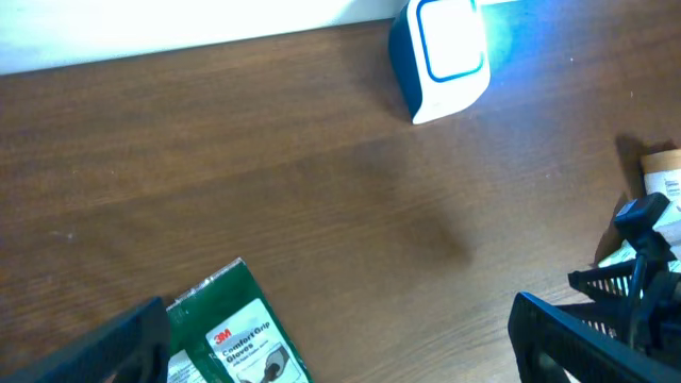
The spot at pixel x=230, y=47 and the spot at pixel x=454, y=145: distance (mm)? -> Around 292 mm, point to point.
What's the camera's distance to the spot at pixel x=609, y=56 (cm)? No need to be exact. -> 51 cm or so.
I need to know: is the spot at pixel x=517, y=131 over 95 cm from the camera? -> no
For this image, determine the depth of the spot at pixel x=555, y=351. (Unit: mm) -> It's roughly 76 mm from the lens.
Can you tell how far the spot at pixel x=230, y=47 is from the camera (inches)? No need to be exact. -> About 15 in from the camera.
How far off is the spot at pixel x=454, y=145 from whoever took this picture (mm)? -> 432 mm or so.
